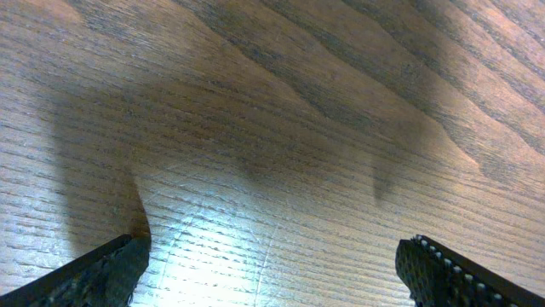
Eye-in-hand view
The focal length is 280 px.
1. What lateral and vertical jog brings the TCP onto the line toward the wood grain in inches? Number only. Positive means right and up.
0.2, 1.4
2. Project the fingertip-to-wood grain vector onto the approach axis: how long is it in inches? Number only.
0.9
